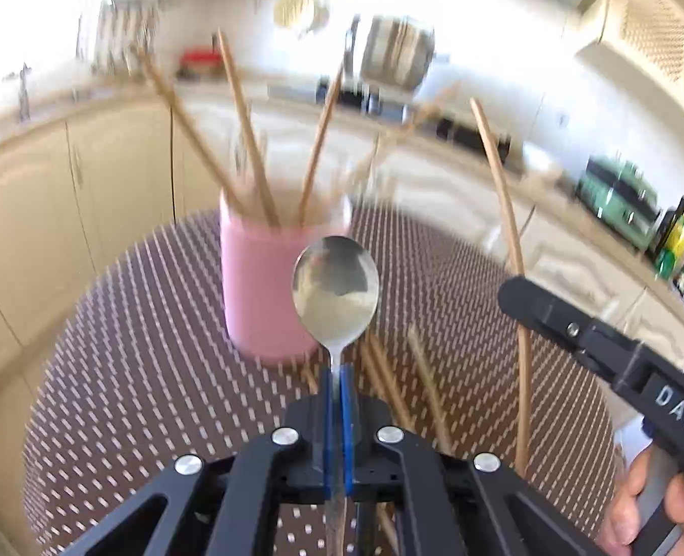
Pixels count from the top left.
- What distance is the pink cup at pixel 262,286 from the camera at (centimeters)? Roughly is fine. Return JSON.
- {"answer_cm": 18}
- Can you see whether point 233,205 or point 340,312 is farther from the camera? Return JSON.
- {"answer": "point 233,205"}
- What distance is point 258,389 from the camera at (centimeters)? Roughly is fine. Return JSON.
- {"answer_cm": 20}
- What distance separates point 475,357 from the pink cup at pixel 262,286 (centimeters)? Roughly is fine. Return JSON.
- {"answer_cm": 20}
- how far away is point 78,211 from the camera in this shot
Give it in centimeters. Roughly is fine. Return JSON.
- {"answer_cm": 75}
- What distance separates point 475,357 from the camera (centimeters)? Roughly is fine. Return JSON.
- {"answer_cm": 26}
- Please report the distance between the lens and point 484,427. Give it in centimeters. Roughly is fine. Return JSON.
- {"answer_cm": 20}
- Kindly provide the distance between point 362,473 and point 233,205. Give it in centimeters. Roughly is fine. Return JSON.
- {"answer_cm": 16}
